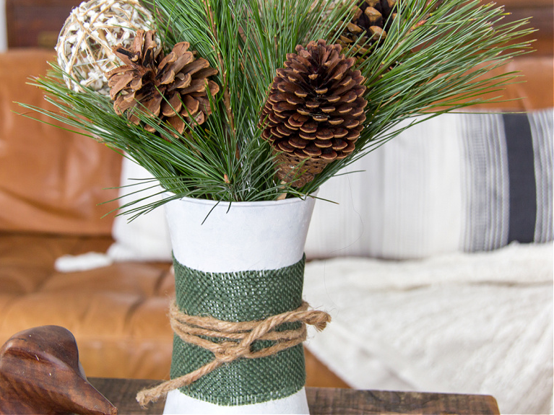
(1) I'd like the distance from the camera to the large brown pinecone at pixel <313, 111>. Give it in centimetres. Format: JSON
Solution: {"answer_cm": 55.3}
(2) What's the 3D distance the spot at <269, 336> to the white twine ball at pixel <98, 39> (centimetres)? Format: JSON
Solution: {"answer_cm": 25.9}
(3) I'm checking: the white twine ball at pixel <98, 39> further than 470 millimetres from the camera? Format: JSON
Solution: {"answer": true}
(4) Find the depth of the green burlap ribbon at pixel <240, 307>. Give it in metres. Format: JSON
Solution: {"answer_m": 0.644}
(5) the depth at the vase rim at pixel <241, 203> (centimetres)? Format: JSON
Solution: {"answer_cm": 60.6}
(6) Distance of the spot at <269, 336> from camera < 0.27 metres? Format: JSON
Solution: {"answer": false}
